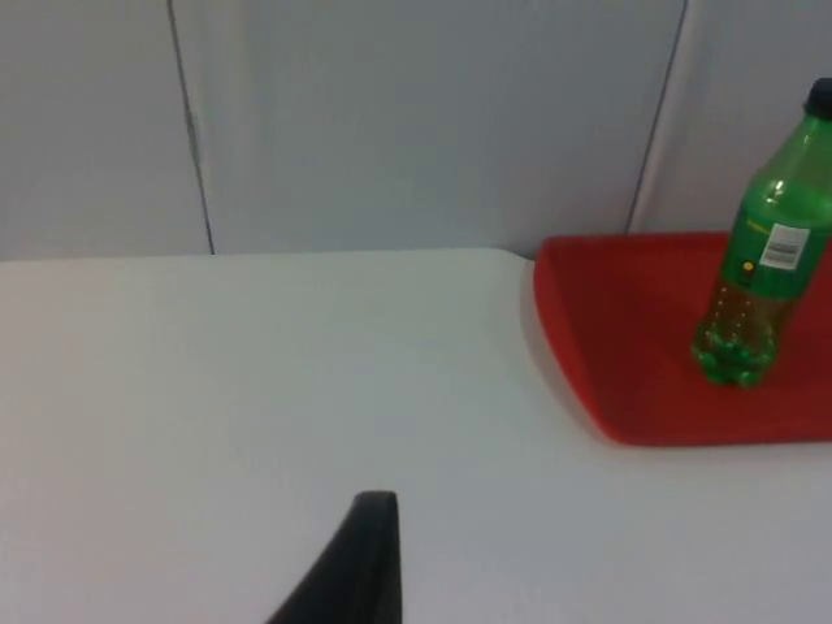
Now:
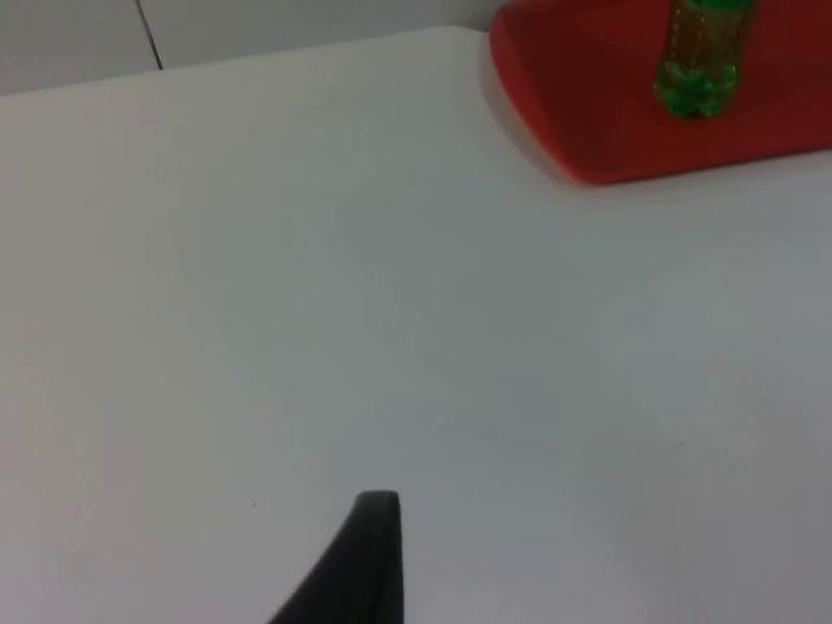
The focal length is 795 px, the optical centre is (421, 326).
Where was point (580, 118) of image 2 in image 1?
[616, 368]
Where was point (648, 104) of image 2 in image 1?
[684, 362]
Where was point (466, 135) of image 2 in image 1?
[501, 368]
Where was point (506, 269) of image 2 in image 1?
[529, 527]
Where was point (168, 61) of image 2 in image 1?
[221, 250]
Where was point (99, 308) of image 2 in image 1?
[107, 513]
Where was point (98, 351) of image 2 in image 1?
[96, 564]
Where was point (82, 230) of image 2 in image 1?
[105, 420]
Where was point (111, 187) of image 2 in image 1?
[142, 375]
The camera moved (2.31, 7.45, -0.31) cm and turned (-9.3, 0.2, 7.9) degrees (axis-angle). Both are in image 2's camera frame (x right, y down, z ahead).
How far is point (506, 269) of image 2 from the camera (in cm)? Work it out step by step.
In image 1: (529, 527)
Lens distortion: small
Without the rotation = (529, 527) rotated by (9.3, -0.2, -7.9) degrees = (541, 378)
Shift in y = 378 - 269 = 109 px
Pixels from centre = 378 - 326 = 52 px
Depth = (focal length * move down - pixels from centre * move ahead) / shift = (795 * 7.45 - 52 * (-0.31)) / 109 = (5922.75 - (-16.12)) / 109 = 5938.87 / 109 = 54.5 cm
